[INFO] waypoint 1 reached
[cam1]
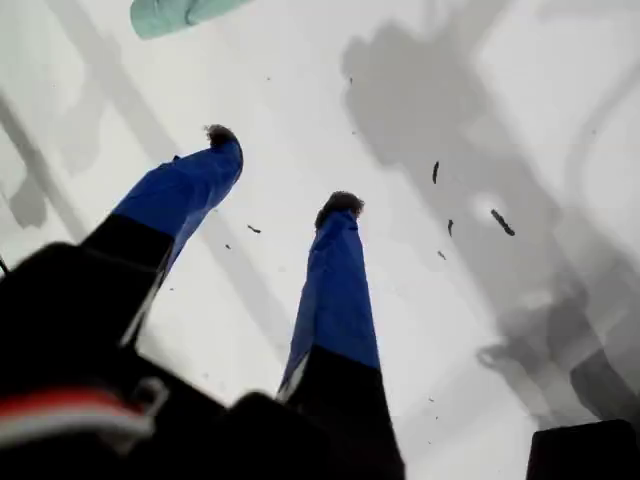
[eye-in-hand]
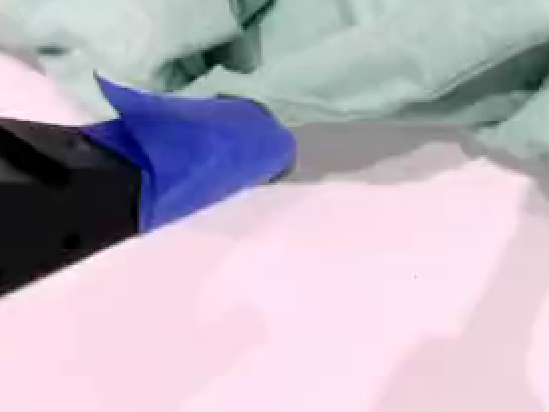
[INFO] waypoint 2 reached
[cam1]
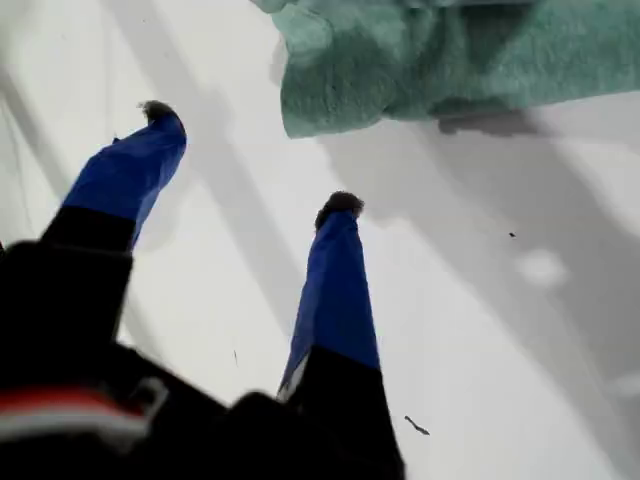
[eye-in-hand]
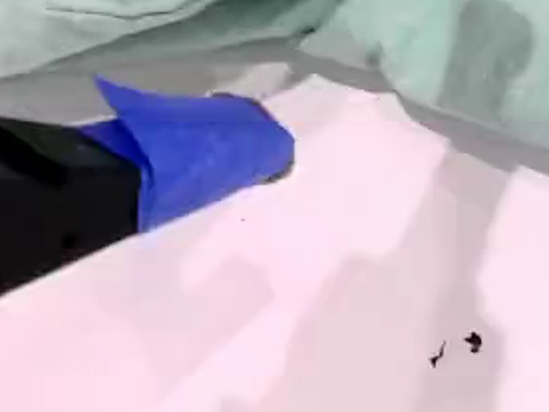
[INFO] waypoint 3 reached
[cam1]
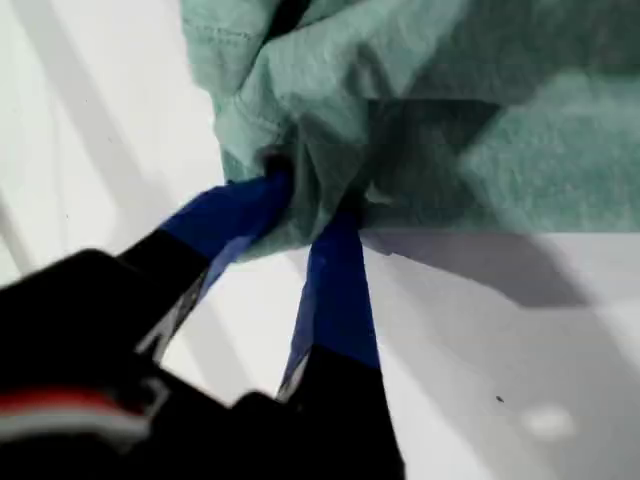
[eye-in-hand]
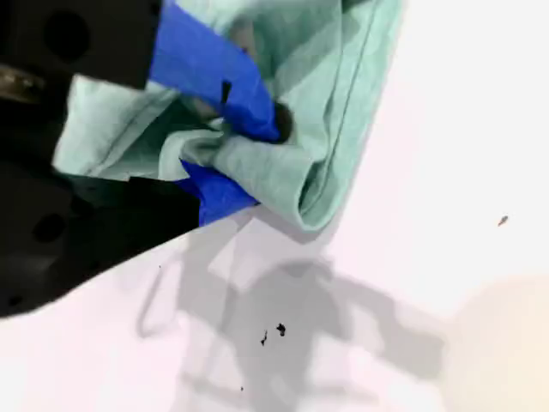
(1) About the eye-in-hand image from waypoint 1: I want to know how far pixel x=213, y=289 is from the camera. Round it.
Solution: 8 inches.
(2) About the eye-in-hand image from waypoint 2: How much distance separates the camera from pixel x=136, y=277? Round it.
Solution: 6 inches.
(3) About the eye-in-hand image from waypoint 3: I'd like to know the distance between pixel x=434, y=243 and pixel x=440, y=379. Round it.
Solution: 1 inch.
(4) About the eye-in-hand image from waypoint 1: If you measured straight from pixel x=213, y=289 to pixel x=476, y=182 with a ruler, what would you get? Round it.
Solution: 3 inches.
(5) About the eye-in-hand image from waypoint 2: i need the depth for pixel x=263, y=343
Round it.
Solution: 6 inches.
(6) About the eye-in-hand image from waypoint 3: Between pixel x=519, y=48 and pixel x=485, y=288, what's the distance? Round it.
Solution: 2 inches.
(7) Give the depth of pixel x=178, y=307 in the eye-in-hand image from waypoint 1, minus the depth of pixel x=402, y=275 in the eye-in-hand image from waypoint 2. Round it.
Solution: 3 inches.
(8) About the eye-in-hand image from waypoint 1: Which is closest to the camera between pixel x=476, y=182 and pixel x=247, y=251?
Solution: Pixel x=476, y=182.
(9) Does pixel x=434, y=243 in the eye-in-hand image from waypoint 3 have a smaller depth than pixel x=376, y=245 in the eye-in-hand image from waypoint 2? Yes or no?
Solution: Yes.
